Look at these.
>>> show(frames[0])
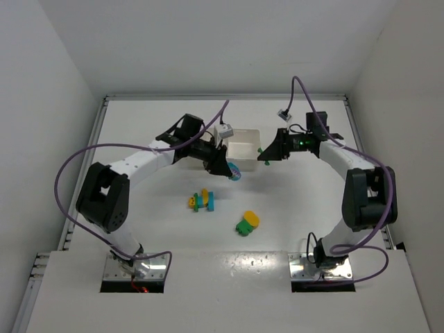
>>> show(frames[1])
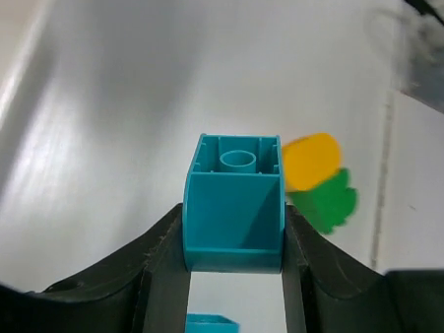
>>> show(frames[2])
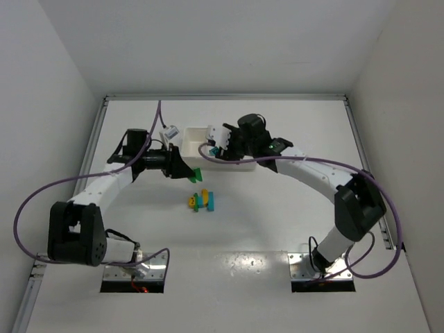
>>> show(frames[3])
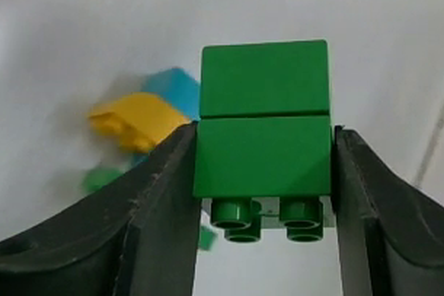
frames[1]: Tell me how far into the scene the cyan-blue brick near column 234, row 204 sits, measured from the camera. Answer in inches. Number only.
4.9
